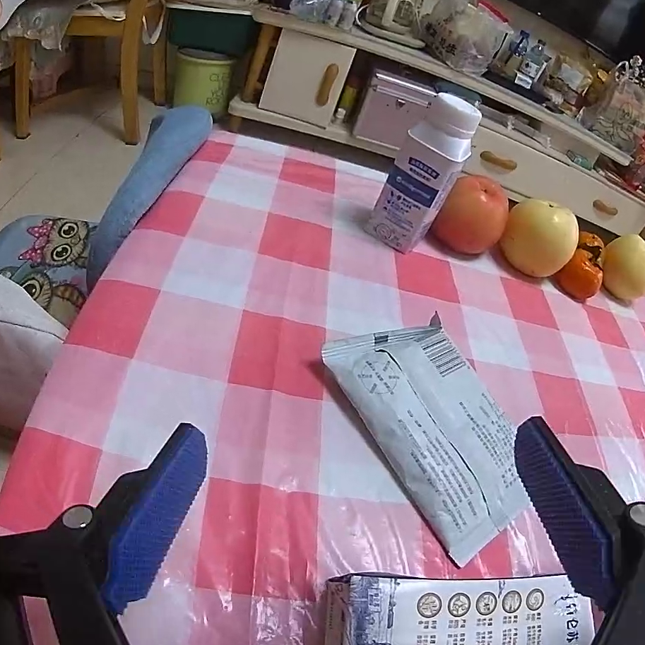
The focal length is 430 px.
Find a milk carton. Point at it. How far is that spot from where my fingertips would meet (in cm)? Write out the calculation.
Where the fingertips would meet: at (358, 422), depth ≈ 13.1 cm
Milk carton: at (434, 152), depth ≈ 31.0 cm
Forward = object depth - fingertip depth = 31.0 - 13.1 = 17.9 cm
Right of the fingertips ≈ 5.8 cm
Down from the fingertips ≈ -15.3 cm
Distance = sqrt(forward^2 + right^2 + down^2) = sqrt(17.9^2 + 5.8^2 + (-15.3)^2) = 24.3 cm
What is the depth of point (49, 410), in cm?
17.8
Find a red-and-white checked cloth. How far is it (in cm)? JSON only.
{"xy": [207, 324], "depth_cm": 25.3}
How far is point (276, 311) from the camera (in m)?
0.279
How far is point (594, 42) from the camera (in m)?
1.287
